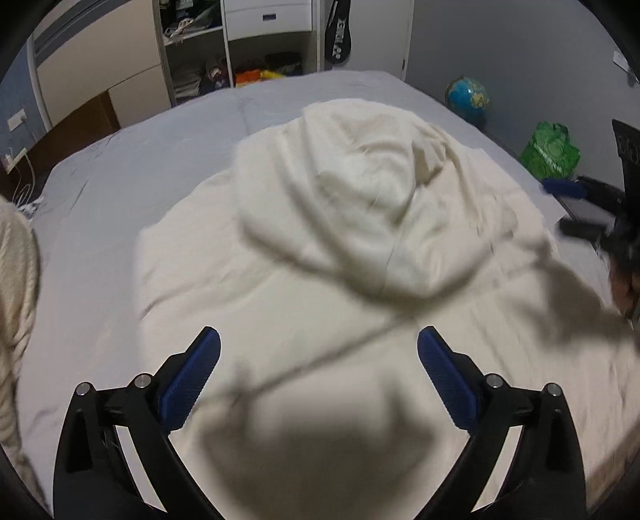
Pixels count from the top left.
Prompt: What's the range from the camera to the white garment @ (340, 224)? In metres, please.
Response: about 0.159 m

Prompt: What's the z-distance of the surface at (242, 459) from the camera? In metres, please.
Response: about 0.128 m

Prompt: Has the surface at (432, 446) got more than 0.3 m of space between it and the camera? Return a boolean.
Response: false

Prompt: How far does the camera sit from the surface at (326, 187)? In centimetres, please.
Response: about 16.7 cm

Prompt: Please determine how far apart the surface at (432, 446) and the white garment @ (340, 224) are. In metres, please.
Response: about 0.177 m

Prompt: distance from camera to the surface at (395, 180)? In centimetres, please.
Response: about 17.1 cm

